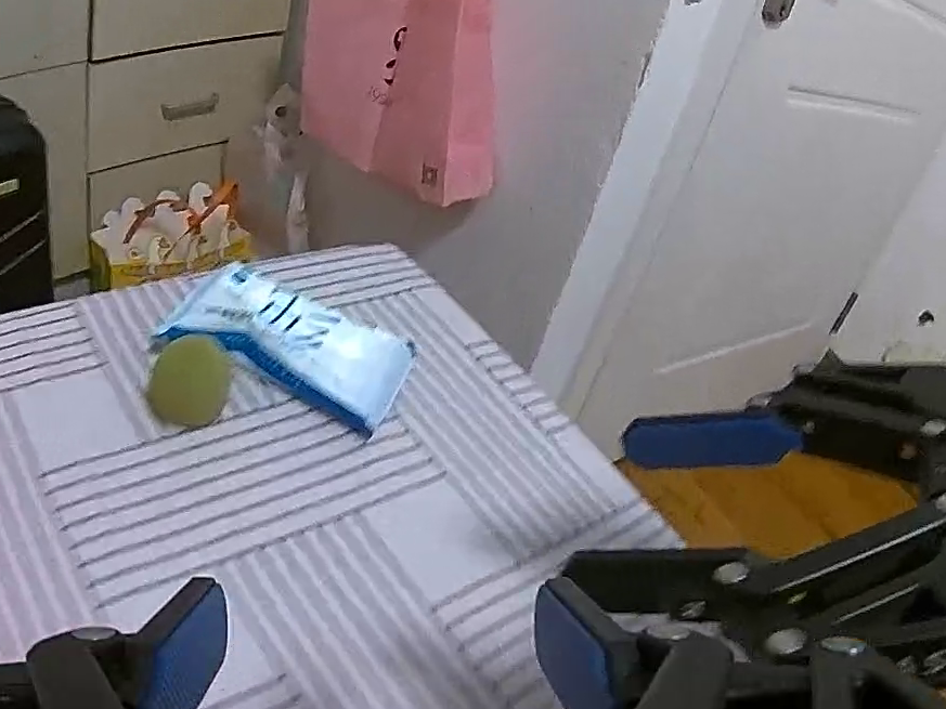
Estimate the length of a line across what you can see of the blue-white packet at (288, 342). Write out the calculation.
Actual span ≈ 12.4 cm
Edges: (184, 298), (399, 389)
Apparent span = √((399 − 184)² + (389 − 298)²) = 233 px
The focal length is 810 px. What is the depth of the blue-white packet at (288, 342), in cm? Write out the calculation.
Depth = focal length × actual span / apparent span = 810 × 12.4 / 233 = 43.1 cm
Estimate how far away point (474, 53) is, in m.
0.86
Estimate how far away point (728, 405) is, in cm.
150.9
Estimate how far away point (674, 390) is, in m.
1.33
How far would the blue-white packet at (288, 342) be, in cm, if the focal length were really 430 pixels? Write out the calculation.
Depth = focal length × actual span / apparent span = 430 × 12.4 / 233 = 22.9 cm
